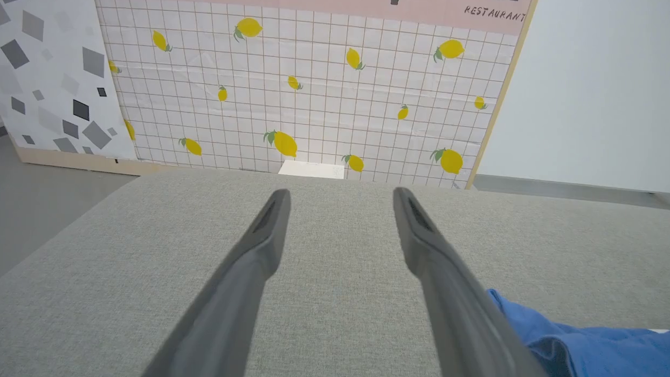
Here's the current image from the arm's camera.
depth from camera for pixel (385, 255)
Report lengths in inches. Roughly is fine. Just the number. 11
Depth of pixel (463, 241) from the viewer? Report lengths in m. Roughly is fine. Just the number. 0.32
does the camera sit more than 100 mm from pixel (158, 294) yes
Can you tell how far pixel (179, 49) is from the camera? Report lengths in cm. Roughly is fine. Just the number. 78
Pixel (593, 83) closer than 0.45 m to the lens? no
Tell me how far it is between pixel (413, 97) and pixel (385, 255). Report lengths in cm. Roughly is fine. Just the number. 68
